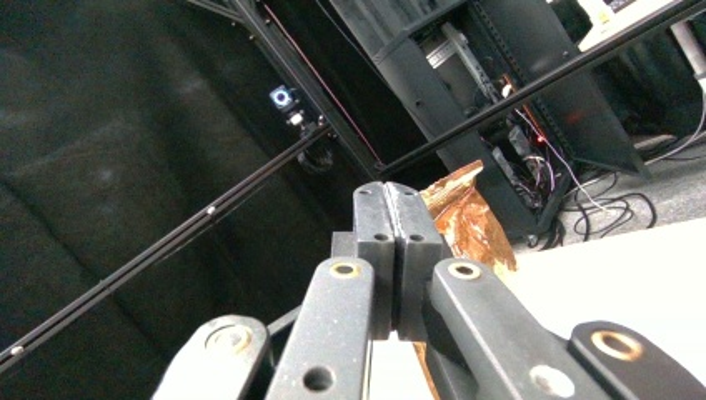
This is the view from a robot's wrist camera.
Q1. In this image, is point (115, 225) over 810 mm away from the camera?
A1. Yes.

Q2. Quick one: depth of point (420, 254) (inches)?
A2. Approximately 3.3 in.

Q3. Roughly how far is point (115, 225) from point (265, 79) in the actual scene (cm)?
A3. Approximately 79.9 cm.

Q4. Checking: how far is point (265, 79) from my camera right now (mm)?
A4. Approximately 1512 mm.

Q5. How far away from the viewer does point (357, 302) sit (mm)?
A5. Approximately 64 mm.

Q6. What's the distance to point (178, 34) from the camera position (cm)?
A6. Approximately 137.7 cm.

